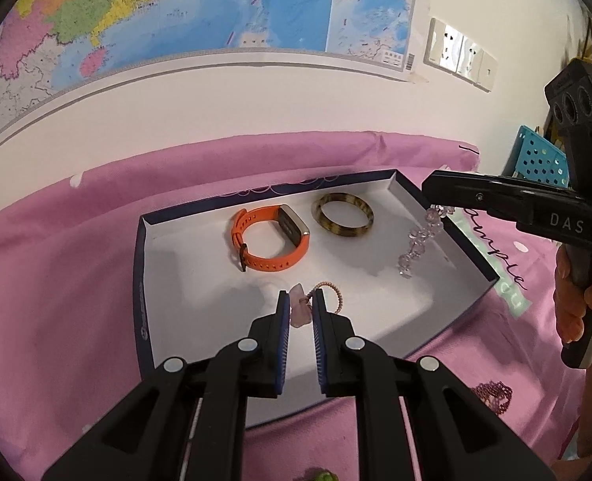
Measured from the camera, the closer of the spot at pixel (352,204) and the spot at pixel (176,296) is the spot at pixel (176,296).
The z-distance from the camera to the spot at pixel (210,232) is 21.7cm.
Relative to the camera, the spot at pixel (393,192) sits at a depth of 29.4cm.
